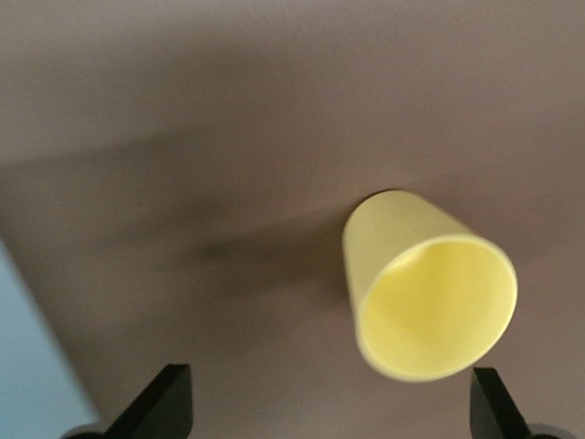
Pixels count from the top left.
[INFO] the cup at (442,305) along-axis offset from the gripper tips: 0.094 metres.
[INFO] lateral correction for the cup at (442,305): Right.
